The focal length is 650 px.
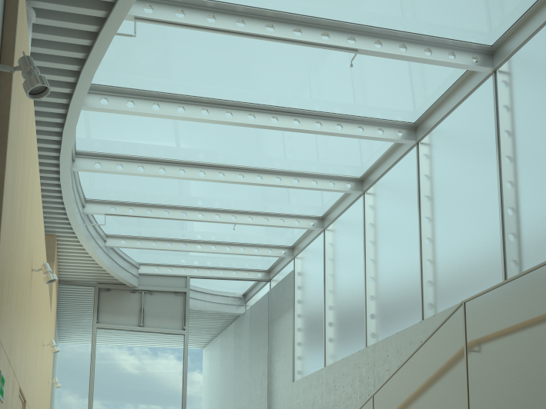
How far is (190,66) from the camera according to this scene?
8024 millimetres

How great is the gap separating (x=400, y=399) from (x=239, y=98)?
4.58 meters

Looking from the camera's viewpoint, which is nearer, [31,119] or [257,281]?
[31,119]

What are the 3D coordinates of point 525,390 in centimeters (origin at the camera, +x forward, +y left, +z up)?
(401, -161, -115)

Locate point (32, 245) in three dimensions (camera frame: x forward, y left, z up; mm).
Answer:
(5785, 2087, -353)

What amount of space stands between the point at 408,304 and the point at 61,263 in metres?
7.18

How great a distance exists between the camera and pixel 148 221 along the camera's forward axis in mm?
12356

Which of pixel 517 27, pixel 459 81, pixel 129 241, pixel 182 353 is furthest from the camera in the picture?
pixel 182 353

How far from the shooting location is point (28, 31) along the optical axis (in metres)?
6.01

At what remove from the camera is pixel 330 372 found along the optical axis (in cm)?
1105

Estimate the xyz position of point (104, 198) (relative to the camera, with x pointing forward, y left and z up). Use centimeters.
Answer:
(1132, 281, 7)

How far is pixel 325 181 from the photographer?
35.8 ft

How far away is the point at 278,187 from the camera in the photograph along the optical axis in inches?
419

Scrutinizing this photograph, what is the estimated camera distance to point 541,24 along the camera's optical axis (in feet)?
24.1

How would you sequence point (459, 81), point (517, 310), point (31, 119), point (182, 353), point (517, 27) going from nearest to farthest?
point (517, 310) → point (31, 119) → point (517, 27) → point (459, 81) → point (182, 353)

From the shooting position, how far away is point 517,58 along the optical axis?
7679 millimetres

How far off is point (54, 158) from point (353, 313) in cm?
504

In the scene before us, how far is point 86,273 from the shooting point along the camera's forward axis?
536 inches

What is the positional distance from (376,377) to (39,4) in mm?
6255

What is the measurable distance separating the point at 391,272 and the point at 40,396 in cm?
521

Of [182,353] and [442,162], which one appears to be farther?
[182,353]

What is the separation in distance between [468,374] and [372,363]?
5078 millimetres

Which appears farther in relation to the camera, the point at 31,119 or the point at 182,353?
the point at 182,353
